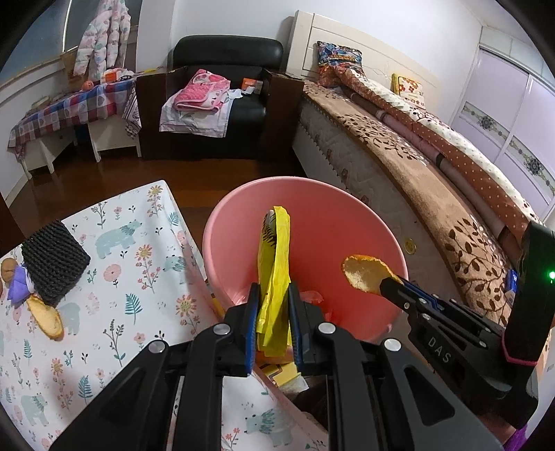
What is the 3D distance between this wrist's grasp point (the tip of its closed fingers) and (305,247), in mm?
224

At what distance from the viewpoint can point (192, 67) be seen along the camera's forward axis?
1.043m

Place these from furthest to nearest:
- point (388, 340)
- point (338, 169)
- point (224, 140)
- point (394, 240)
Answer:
point (224, 140), point (338, 169), point (394, 240), point (388, 340)

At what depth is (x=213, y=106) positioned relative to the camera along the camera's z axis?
88.6 centimetres

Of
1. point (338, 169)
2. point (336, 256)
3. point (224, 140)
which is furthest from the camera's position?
point (224, 140)

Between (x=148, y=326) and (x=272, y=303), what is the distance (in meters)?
0.136

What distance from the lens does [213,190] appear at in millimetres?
1027

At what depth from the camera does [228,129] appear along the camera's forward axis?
1029 millimetres

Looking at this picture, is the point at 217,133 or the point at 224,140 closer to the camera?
the point at 217,133

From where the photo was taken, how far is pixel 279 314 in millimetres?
101

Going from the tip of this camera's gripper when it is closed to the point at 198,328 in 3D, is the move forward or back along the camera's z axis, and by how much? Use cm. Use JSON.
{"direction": "forward", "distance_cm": 3.1}

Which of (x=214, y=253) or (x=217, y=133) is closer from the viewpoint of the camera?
(x=214, y=253)

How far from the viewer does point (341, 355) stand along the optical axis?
6.0 centimetres

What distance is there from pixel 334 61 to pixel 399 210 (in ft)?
4.507

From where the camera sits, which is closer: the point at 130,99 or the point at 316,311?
the point at 316,311

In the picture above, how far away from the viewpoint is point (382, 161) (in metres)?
0.520

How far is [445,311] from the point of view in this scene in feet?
0.431

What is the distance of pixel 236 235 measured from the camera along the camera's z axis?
0.256 metres

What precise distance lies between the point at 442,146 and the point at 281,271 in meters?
0.753

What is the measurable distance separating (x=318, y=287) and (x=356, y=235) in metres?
0.136

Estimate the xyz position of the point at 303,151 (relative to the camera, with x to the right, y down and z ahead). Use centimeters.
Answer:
(15.0, -44.9, 108.0)

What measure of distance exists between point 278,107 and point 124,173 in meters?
0.975

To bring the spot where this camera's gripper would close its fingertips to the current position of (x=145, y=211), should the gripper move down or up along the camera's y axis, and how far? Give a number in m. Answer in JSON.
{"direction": "up", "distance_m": 0.066}

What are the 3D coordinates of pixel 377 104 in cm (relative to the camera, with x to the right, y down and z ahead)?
(49.8, -63.6, 81.3)

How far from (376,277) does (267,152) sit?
45.71 inches

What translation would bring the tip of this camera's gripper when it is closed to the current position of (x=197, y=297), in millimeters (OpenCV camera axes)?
(-71, 21, 48)

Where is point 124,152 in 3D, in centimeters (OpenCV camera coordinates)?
(-105.8, -57.9, 113.3)
